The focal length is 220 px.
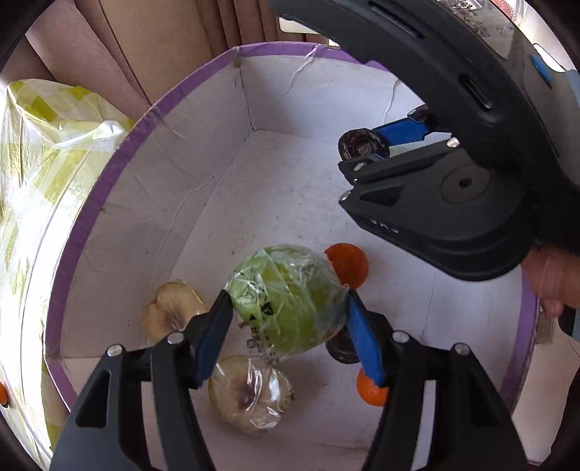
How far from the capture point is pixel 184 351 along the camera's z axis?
0.067m

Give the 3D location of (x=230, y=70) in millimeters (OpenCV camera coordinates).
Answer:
(-56, -159, 162)

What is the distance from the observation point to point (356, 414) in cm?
13.4

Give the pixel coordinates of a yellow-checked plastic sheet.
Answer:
(44,152)

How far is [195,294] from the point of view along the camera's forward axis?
154mm

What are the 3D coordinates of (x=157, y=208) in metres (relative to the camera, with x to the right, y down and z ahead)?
(-0.107, -0.024, 0.158)

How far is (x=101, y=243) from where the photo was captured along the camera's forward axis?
11.0 centimetres

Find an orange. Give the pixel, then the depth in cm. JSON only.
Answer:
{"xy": [348, 265], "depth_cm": 15.0}

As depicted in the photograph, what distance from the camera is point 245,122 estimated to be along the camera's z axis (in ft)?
0.755

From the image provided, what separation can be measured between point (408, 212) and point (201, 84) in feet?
0.606

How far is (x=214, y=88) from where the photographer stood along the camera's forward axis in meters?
0.160

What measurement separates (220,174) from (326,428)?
264 mm

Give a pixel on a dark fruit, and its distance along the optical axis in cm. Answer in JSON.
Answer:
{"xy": [341, 348], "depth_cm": 13.6}

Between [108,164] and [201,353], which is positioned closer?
[201,353]

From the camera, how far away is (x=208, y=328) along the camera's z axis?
80mm

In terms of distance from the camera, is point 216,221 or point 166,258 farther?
point 216,221

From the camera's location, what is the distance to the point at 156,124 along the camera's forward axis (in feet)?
0.417

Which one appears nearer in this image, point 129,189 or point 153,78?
point 129,189

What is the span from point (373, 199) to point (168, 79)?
653 mm

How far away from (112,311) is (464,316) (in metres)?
0.301

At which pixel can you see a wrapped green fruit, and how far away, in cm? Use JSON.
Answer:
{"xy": [286, 297], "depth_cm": 9.0}

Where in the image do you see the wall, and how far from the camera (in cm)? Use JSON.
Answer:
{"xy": [124, 284], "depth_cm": 13.6}
